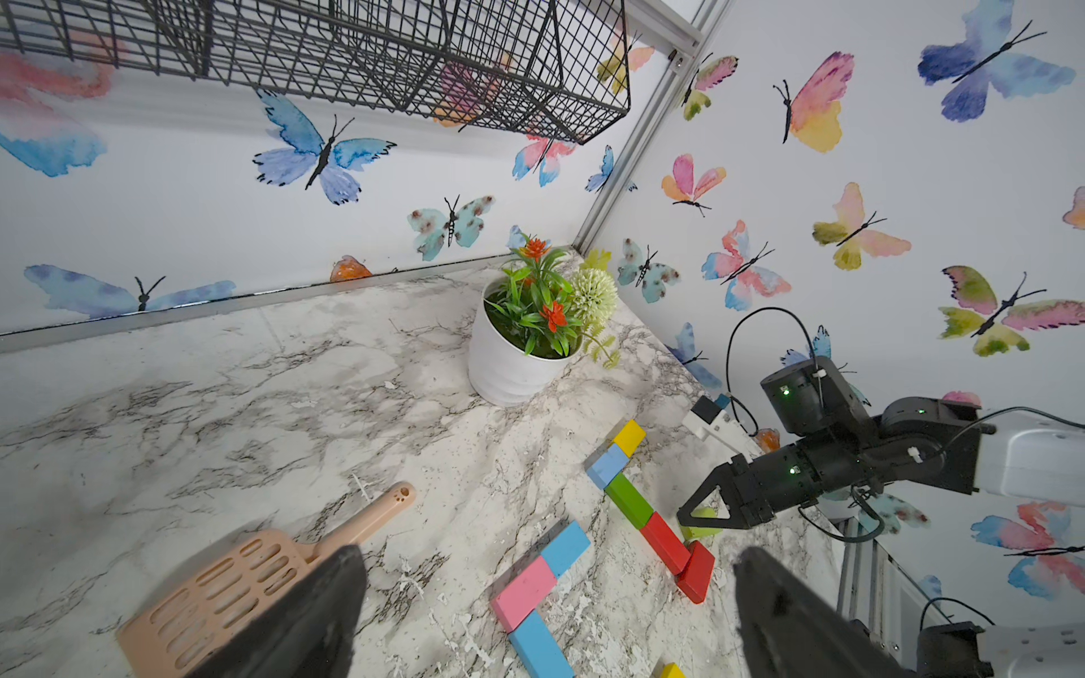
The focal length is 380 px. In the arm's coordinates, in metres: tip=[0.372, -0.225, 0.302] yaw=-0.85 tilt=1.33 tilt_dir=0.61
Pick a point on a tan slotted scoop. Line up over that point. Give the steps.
Tan slotted scoop: pixel (201, 615)
Where the gripper would land: below the picture
Gap right in the picture ≈ -0.126 m
Gap up in the picture ≈ 0.036 m
Picture right, in the arm's axes = (cos(yaw), sin(yaw)) = (cos(-0.85), sin(-0.85)) = (0.660, -0.751)
Picture up, in the arm's axes = (-sin(yaw), cos(yaw)) = (0.751, 0.660)
Move = gap right × picture right + gap up × picture up = -0.126 × (0.660, -0.751) + 0.036 × (0.751, 0.660) = (-0.056, 0.118) m
Target = tip + move = (0.372, -0.225) + (-0.056, 0.118) = (0.316, -0.107) m
Length of the move = √((-0.056)² + 0.118²) = 0.131 m
Already lined up (within 0.02 m)? 0.131 ≥ 0.02, so no
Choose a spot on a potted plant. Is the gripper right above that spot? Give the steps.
Potted plant: pixel (540, 314)
Where the gripper would land: below the picture
Gap right in the picture ≈ 0.050 m
Gap up in the picture ≈ 0.270 m
Picture right, in the arm's axes = (cos(yaw), sin(yaw)) = (cos(-0.85), sin(-0.85)) = (0.660, -0.751)
Picture up, in the arm's axes = (-sin(yaw), cos(yaw)) = (0.751, 0.660)
Move = gap right × picture right + gap up × picture up = 0.050 × (0.660, -0.751) + 0.270 × (0.751, 0.660) = (0.236, 0.141) m
Target = tip + move = (0.372, -0.225) + (0.236, 0.141) = (0.608, -0.084) m
Length of the move = √(0.236² + 0.141²) = 0.275 m
Lined up (within 0.02 m)? 0.275 ≥ 0.02, so no
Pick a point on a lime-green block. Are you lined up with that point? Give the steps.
Lime-green block: pixel (623, 492)
Where the gripper would land: below the picture
Gap right in the picture ≈ 0.227 m
Gap up in the picture ≈ 0.199 m
Picture right, in the arm's axes = (cos(yaw), sin(yaw)) = (cos(-0.85), sin(-0.85)) = (0.660, -0.751)
Picture up, in the arm's axes = (-sin(yaw), cos(yaw)) = (0.751, 0.660)
Move = gap right × picture right + gap up × picture up = 0.227 × (0.660, -0.751) + 0.199 × (0.751, 0.660) = (0.299, -0.039) m
Target = tip + move = (0.372, -0.225) + (0.299, -0.039) = (0.671, -0.264) m
Length of the move = √(0.299² + (-0.039)²) = 0.302 m
Lined up (within 0.02 m)? 0.302 ≥ 0.02, so no
